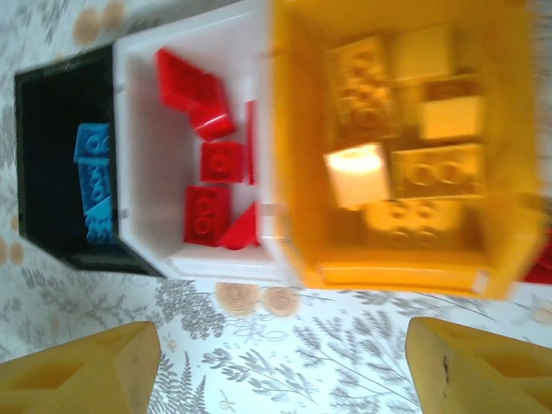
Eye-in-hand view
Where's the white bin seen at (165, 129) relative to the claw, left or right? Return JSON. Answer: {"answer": "left"}
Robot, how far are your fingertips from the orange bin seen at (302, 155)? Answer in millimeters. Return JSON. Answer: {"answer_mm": 133}
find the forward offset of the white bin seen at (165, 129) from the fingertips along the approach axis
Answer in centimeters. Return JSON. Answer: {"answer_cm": 20.1}
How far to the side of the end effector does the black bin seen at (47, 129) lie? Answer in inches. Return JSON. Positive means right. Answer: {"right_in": -8.2}
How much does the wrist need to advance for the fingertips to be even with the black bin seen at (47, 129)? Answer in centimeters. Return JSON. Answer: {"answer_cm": 23.4}
